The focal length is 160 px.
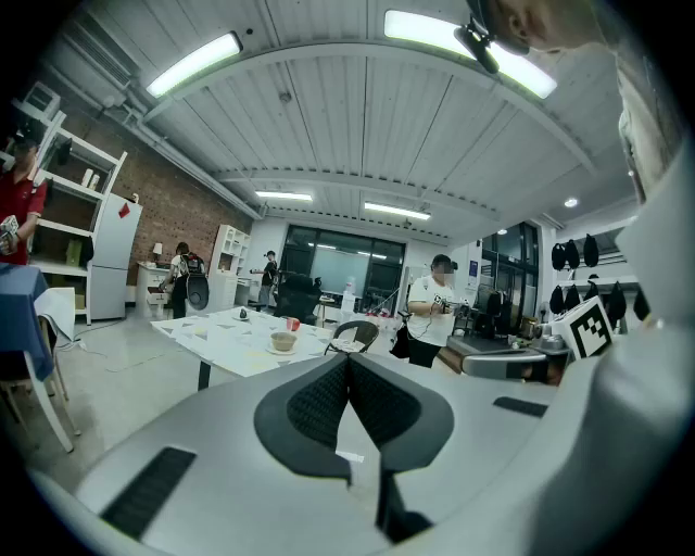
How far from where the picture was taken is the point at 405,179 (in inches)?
95.05

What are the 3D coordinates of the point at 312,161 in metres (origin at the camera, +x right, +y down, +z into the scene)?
(-0.553, -1.857, 2.352)

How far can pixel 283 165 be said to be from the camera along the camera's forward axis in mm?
2516

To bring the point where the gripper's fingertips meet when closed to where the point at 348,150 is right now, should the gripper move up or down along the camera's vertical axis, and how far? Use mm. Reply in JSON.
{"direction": "up", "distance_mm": 1829}

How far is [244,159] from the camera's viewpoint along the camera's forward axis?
7.653ft

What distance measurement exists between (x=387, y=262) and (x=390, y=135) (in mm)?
3353

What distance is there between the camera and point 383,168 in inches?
89.68

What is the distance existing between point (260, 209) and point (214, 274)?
2352 mm

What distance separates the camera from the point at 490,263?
4.660 m

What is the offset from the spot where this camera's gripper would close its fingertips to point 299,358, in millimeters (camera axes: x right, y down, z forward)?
(-197, 289, 496)

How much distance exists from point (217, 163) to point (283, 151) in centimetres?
158.5

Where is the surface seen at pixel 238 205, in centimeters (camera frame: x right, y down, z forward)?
(-269.5, -172.0, 350.9)

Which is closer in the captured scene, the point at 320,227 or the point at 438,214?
the point at 438,214

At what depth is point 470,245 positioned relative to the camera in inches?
173.85

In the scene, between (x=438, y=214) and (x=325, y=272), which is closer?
(x=438, y=214)

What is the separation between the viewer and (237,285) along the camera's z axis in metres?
3.724

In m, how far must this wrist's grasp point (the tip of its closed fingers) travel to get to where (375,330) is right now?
1.824

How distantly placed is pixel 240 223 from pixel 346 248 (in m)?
3.131

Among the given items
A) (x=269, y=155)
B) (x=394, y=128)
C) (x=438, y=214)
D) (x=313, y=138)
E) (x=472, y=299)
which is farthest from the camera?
(x=472, y=299)

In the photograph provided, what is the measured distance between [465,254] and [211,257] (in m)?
6.977

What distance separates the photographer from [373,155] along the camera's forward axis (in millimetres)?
2044

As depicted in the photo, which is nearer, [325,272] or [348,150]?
[348,150]

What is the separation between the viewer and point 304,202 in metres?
3.918

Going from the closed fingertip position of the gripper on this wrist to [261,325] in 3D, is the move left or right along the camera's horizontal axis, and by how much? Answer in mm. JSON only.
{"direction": "left", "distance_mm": 510}

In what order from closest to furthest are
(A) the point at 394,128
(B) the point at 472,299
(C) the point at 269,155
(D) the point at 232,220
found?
1. (A) the point at 394,128
2. (C) the point at 269,155
3. (D) the point at 232,220
4. (B) the point at 472,299

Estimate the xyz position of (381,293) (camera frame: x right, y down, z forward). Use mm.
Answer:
(1020, 558, 4593)

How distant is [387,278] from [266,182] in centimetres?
390.8
